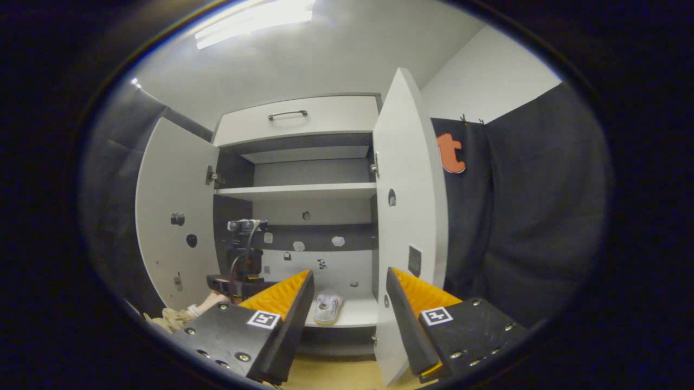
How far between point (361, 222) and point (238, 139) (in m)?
0.54

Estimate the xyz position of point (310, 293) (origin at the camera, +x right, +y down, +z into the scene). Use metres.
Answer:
(-0.031, 0.088, 0.122)

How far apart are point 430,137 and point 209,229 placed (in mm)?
537

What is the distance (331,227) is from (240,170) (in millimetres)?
428

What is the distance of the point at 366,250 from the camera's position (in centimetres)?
65.1

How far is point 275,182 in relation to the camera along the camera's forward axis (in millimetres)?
662

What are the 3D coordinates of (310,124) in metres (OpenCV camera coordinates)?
(-0.095, -0.218, 0.404)

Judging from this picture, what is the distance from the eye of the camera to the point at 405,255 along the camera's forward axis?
0.23 m

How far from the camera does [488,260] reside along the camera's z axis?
662mm

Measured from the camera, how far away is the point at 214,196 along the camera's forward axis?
40.0 cm

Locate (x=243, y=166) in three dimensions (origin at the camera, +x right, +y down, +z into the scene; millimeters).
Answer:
(-397, -144, 567)

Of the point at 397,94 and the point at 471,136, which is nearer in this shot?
the point at 397,94

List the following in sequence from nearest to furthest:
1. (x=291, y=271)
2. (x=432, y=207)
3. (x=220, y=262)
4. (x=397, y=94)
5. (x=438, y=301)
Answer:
(x=438, y=301)
(x=432, y=207)
(x=397, y=94)
(x=220, y=262)
(x=291, y=271)

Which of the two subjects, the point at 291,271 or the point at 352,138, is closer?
the point at 352,138

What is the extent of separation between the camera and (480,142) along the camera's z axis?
0.71m

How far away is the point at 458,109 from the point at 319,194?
1280 mm

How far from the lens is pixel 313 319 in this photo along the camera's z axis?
1.262 ft

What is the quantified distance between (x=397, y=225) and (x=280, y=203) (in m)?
0.54

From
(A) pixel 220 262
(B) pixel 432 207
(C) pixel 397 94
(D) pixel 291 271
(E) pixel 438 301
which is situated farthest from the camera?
(D) pixel 291 271

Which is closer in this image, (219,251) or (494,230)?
(219,251)

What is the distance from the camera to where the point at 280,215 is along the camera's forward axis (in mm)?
665

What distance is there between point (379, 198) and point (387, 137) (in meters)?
0.15

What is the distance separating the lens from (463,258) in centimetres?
72.0
